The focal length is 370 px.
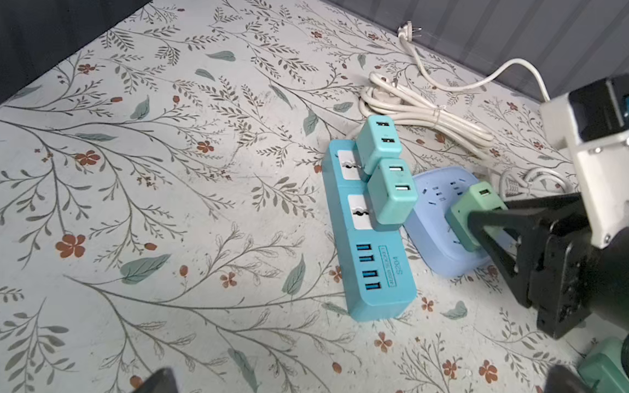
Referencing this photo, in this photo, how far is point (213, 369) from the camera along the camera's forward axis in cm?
26.1

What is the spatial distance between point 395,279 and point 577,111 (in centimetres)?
16.9

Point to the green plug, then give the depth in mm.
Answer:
[470,201], 305 mm

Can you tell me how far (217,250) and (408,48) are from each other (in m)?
0.410

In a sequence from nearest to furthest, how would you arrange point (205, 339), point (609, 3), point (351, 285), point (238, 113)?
point (205, 339)
point (351, 285)
point (238, 113)
point (609, 3)

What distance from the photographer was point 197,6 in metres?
0.481

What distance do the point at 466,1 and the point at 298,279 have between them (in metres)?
0.486

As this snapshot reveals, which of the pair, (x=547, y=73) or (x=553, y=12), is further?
(x=547, y=73)

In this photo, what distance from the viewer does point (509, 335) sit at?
1.044 ft

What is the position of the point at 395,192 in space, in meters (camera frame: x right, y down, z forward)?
(0.064, -0.003, 0.279)

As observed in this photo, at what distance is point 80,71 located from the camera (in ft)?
1.239

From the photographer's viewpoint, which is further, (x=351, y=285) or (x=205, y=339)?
(x=351, y=285)

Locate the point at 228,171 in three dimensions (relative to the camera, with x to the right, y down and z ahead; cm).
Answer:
(-7.6, -2.2, 35.2)

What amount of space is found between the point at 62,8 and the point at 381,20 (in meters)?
0.435

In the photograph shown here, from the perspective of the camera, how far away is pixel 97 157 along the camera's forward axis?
331 millimetres

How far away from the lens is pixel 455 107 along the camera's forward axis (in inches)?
19.45

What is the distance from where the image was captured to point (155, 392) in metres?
0.091

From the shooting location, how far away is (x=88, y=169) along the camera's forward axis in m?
0.324
